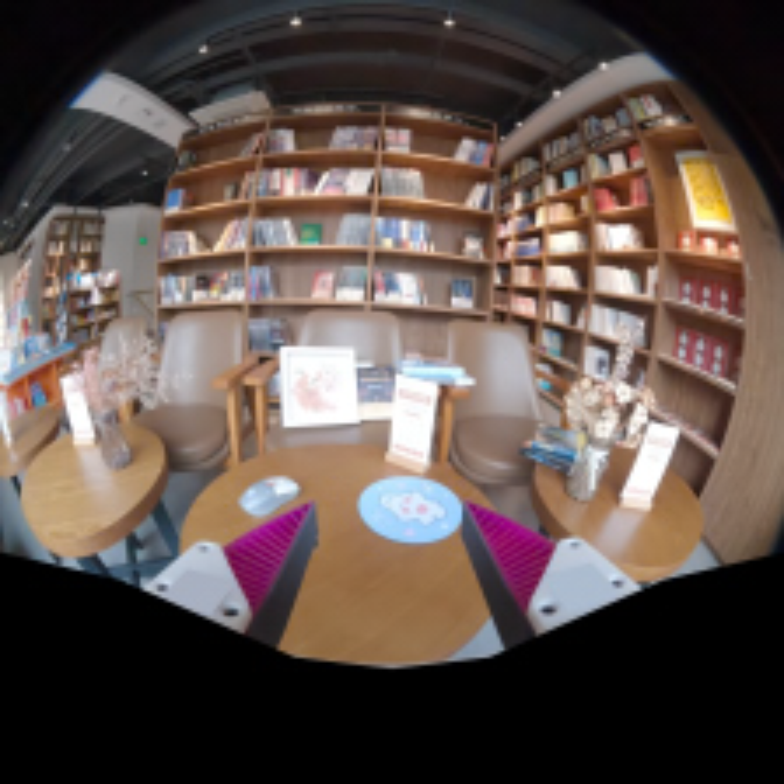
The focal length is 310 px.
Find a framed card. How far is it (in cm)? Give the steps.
Location: (320, 386)
Endpoints: (281, 386), (355, 386)
Size in the image = 355 - 281 = 74 px
Actual size ~ 27.1 cm
Distance from the camera = focal length * actual size / size in the image = 310 * 27.1 / 74 = 113.5 cm
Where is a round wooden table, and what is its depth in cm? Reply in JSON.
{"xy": [351, 589], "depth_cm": 36.9}
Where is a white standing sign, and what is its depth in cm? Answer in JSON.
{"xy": [414, 421], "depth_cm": 67.6}
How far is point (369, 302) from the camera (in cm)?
201.9
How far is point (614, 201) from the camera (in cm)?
163.5
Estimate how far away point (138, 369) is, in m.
0.478
